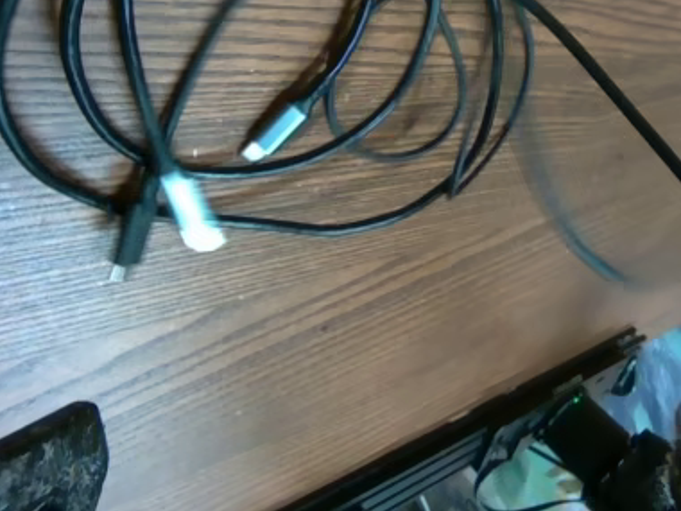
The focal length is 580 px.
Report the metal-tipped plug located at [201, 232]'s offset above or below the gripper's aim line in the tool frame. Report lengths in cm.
2.7cm down
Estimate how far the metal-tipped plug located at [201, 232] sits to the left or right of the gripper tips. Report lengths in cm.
7.5cm to the left
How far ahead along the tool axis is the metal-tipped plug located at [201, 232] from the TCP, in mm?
132mm
